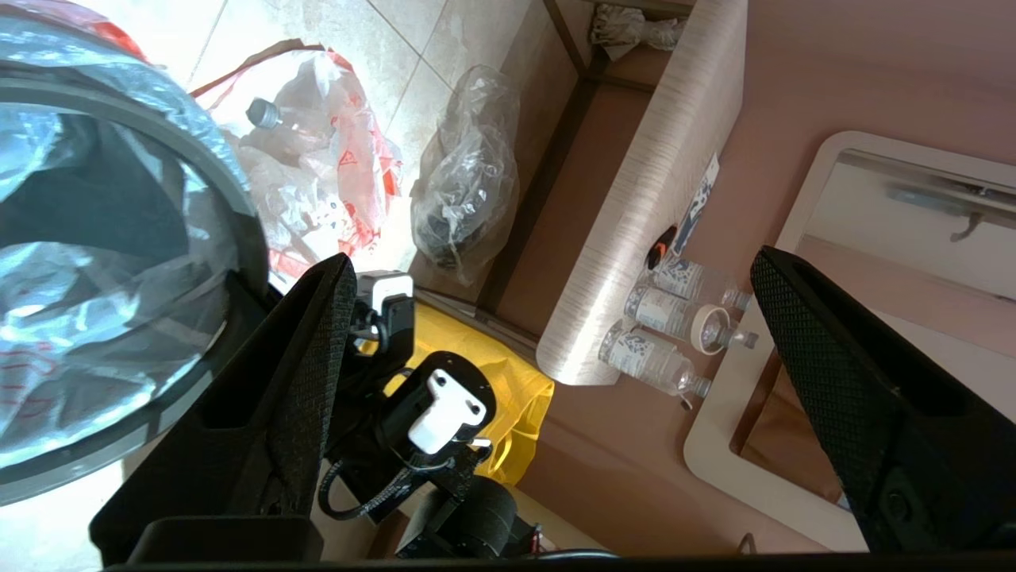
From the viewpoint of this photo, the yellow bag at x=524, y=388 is 83 cm away.
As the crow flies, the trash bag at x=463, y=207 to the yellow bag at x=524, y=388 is 31 cm.
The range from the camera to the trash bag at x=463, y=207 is 85 cm.
